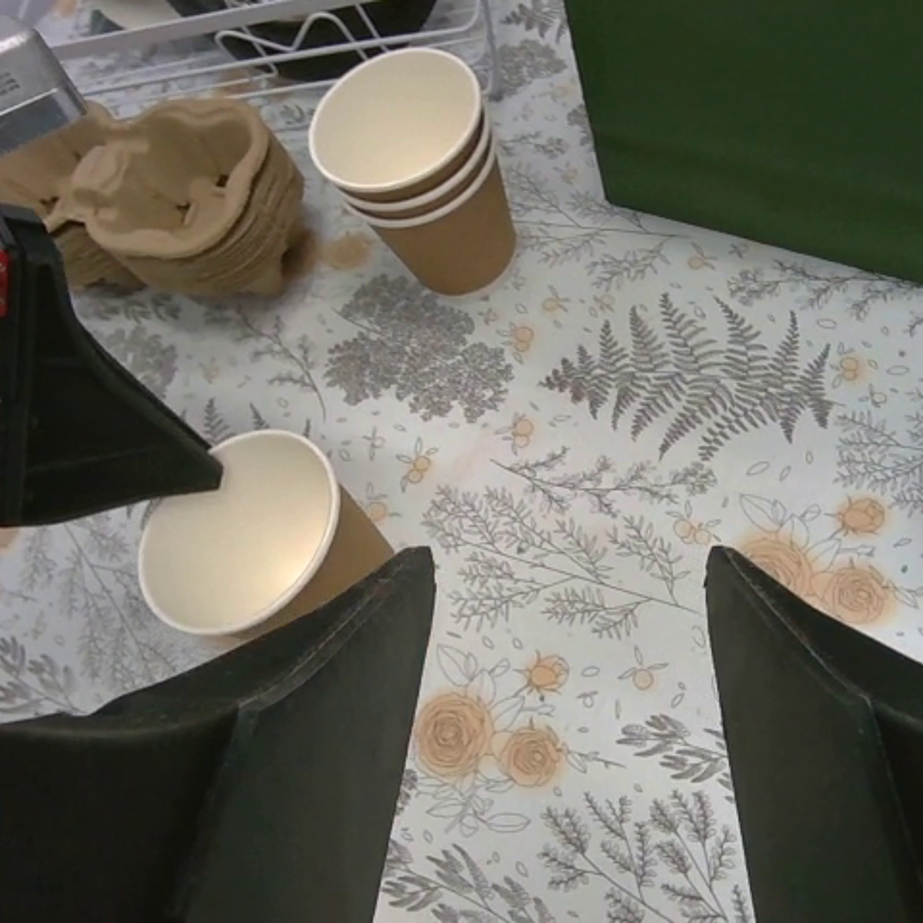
Question: How far must I translate sideways so my jaws align with the cup at column 391, row 133? Reply in plain English.
Answer: Best guess: 95 mm to the left.

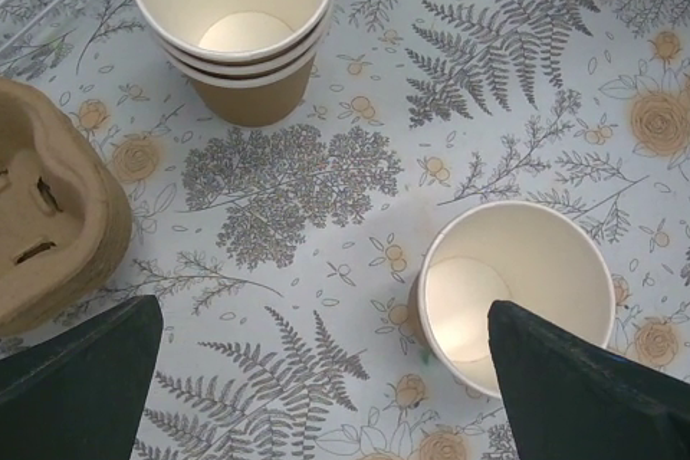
Question: How far must I translate sideways so my jaws align with the cup at column 519, row 253? Reply in plain English.
Answer: Best guess: 102 mm to the right.

